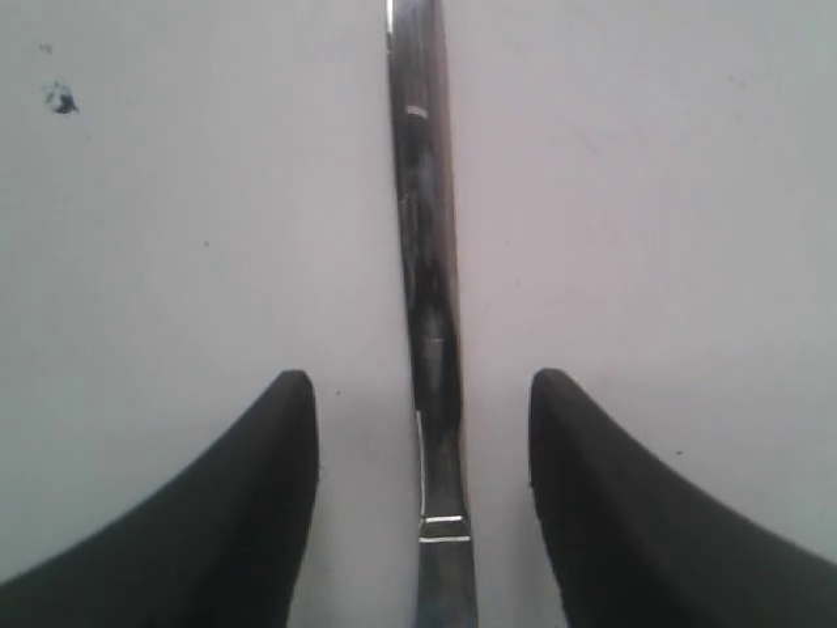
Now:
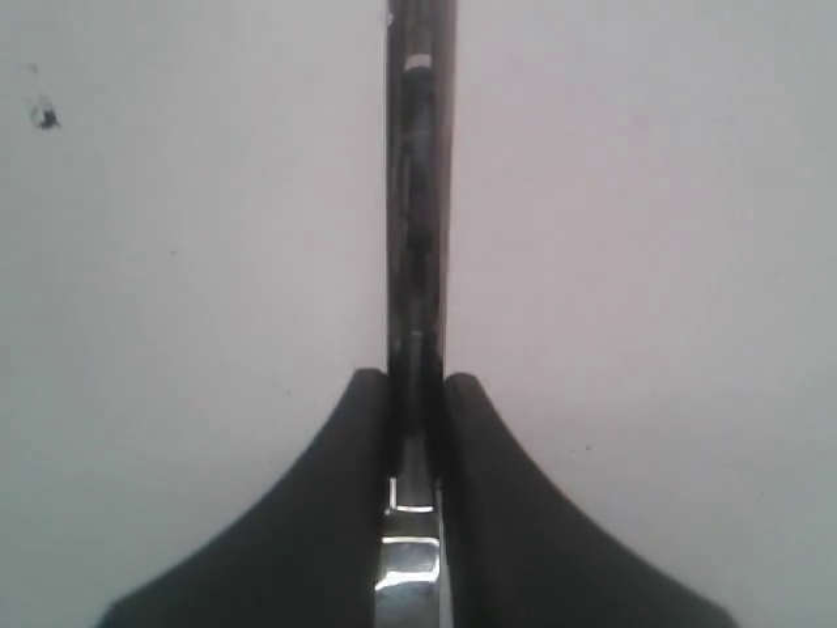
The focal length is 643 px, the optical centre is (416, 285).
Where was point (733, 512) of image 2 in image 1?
[819, 526]
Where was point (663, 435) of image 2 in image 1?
[744, 440]
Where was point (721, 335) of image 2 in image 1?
[815, 330]
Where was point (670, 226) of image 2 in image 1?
[761, 205]
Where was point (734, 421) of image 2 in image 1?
[825, 427]
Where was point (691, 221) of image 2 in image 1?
[785, 199]
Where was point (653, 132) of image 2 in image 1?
[745, 96]
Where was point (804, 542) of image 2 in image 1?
out of view
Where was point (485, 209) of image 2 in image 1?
[548, 185]
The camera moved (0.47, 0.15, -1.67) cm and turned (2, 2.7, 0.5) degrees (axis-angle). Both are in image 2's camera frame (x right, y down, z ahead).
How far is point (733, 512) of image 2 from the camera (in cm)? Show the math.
Same point in image 1: (819, 526)
Lens distortion: small
With the camera's turn undone = (819, 526) rotated by (-2, -2.7, -0.5) degrees = (785, 541)
Disparity in x = 785 - 733 = 52 px
Pixels from centre = 785 - 416 = 369 px
Depth = (focal length * move right - pixels from centre * move ahead) / disparity = (643 * 0.47 - 369 * (-1.67)) / 52 = (302.21 - (-616.23)) / 52 = 918.44 / 52 = 17.7 cm
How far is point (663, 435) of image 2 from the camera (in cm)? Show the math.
Same point in image 1: (744, 440)
Lens distortion: small
With the camera's turn undone = (744, 440) rotated by (-2, -2.7, -0.5) degrees = (711, 457)
Disparity in x = 711 - 663 = 48 px
Pixels from centre = 711 - 416 = 295 px
Depth = (focal length * move right - pixels from centre * move ahead) / disparity = (643 * 0.47 - 295 * (-1.67)) / 48 = (302.21 - (-492.65)) / 48 = 794.86 / 48 = 16.6 cm
